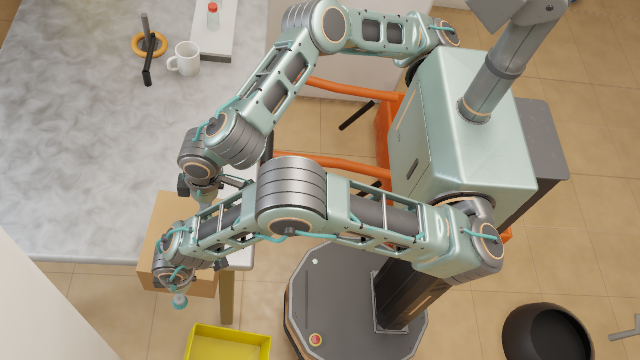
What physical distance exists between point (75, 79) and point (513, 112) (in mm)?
1315

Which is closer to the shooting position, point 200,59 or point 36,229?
point 36,229

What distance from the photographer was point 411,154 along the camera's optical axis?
1.002 m

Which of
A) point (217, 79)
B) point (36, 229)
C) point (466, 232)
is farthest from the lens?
point (217, 79)

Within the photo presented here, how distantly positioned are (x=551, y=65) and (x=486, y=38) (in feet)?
1.468

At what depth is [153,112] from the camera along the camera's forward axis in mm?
1553

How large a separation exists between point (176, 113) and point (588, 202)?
2.225m

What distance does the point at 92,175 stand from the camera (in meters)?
1.411

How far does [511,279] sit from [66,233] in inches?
76.01

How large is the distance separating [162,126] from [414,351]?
1.213 meters

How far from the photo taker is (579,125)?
9.720 feet

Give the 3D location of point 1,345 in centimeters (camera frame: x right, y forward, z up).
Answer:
(-40.6, 63.4, -21.1)

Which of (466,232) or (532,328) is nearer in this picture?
(466,232)

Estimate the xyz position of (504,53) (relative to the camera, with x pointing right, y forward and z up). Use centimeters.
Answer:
(29.1, 78.2, 19.9)

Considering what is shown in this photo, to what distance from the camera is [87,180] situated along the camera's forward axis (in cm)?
140.1

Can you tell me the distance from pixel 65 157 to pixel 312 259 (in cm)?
97.6

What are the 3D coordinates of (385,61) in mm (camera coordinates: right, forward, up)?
(329, 2493, 595)

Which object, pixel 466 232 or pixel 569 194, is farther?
pixel 569 194

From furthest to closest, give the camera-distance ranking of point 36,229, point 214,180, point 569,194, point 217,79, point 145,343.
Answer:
point 569,194 → point 145,343 → point 217,79 → point 36,229 → point 214,180

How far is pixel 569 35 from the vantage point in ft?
11.105

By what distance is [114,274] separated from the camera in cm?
208.7

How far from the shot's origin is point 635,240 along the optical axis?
8.525 feet

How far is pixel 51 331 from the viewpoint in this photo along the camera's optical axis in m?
0.799
